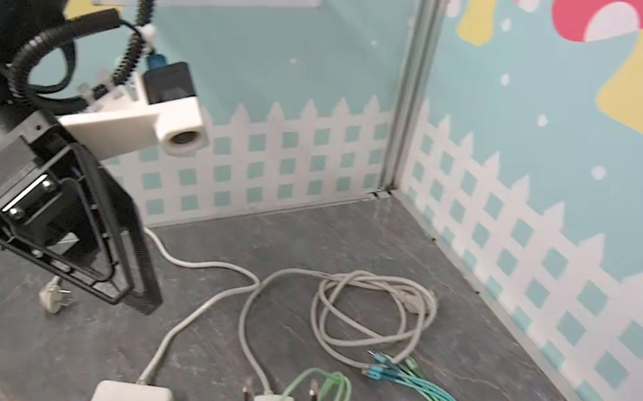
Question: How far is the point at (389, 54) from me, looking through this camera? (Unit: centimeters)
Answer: Close to 79.2 cm.

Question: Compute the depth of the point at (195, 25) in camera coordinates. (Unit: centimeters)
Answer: Somewhere near 64.5 cm.

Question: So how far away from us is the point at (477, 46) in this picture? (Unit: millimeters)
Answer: 702 mm, roughly.

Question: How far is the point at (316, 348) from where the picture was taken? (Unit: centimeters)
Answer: Estimated at 54.8 cm.

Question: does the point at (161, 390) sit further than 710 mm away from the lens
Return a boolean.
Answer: false

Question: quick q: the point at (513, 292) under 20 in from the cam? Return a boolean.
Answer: false

